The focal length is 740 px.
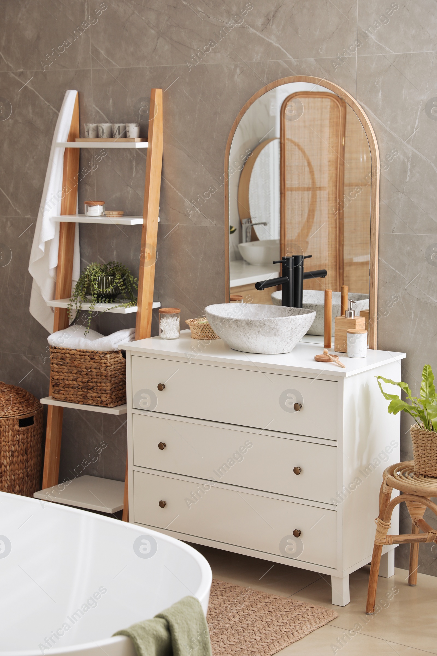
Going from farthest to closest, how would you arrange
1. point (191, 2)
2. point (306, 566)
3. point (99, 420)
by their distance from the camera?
1. point (99, 420)
2. point (191, 2)
3. point (306, 566)

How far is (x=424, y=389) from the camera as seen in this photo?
2.51 meters

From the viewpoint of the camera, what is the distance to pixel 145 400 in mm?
2938

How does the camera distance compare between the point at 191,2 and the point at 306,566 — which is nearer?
the point at 306,566

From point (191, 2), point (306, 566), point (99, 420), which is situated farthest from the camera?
point (99, 420)

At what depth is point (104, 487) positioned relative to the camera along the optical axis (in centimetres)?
355

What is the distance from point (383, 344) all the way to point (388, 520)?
677mm

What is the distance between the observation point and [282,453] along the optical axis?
2.61 metres

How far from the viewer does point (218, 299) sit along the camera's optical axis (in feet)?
10.6

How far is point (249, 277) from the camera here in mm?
3094

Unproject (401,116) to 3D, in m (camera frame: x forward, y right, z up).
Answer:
(2.69, 0.66, 0.77)

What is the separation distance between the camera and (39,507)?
2.33 m

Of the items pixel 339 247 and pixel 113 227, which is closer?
pixel 339 247

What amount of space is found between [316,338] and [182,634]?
1608 millimetres

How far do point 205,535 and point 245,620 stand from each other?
1.27ft

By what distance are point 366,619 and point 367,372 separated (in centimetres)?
84

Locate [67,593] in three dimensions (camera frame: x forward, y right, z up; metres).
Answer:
(2.20, -0.45, -0.79)

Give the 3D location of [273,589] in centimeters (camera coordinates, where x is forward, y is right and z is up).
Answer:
(278, 20, -98)

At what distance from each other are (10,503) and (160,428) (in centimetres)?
69

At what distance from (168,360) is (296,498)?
70cm

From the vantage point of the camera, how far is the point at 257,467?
2.67 metres

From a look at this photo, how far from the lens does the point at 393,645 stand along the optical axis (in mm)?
2379

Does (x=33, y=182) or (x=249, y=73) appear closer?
(x=249, y=73)
